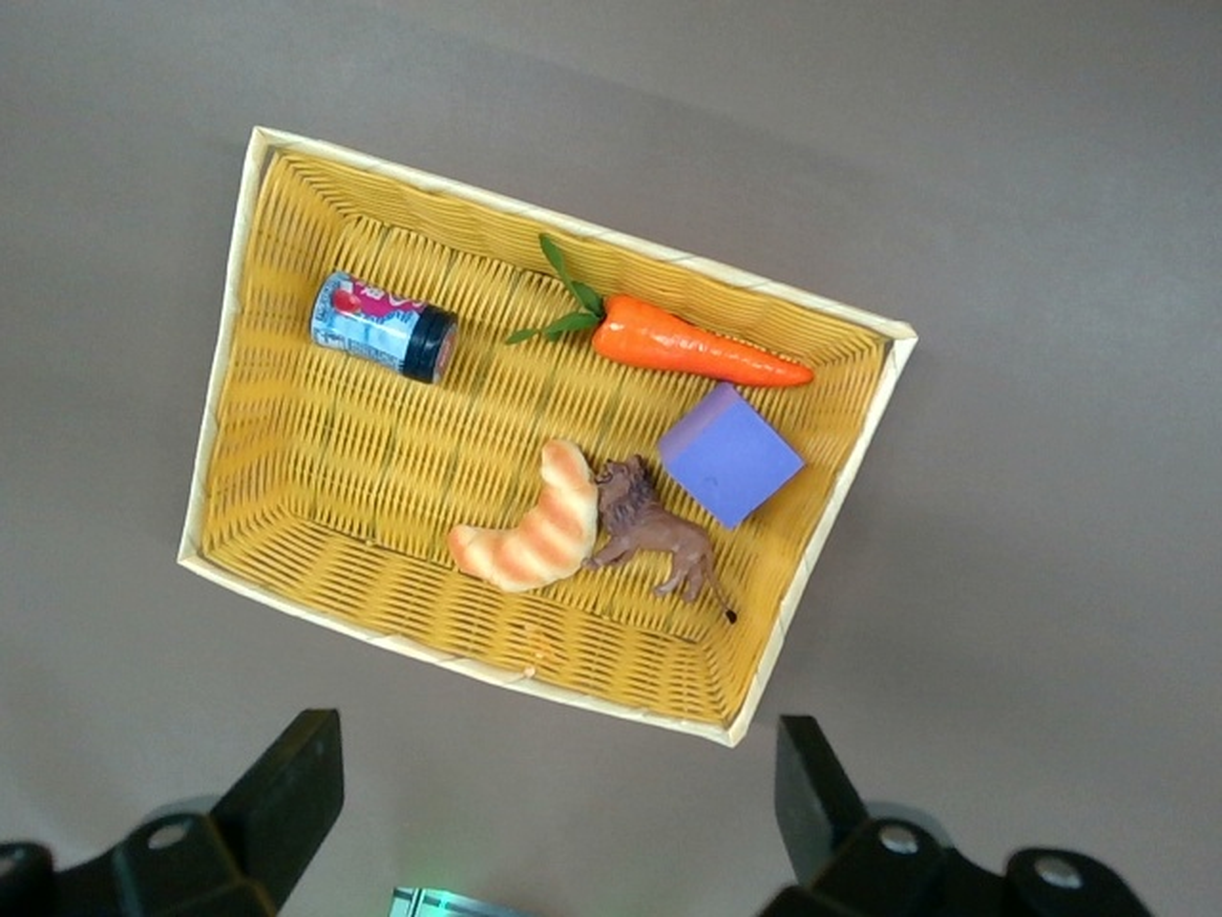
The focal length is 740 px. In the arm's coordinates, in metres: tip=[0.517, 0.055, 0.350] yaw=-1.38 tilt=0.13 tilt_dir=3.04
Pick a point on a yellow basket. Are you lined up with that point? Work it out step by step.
Yellow basket: at (380, 478)
Going straight down, the gripper lands at: (613, 427)
Error right in the picture ≈ -0.163 m
Error up in the picture ≈ -0.036 m
Picture right, in the arm's axes = (cos(yaw), sin(yaw)) = (cos(-1.38), sin(-1.38)) = (0.190, -0.982)
Picture up, in the arm's axes = (-sin(yaw), cos(yaw)) = (0.982, 0.190)
Move = error right × picture right + error up × picture up = -0.163 × (0.190, -0.982) + (-0.036) × (0.982, 0.190) = (-0.066, 0.153) m
Target = tip + move = (0.517, 0.055) + (-0.066, 0.153) = (0.451, 0.208) m
Distance to move = √((-0.066)² + 0.153²) = 0.167 m
Lined up (within 0.02 m)? 0.167 ≥ 0.02, so no
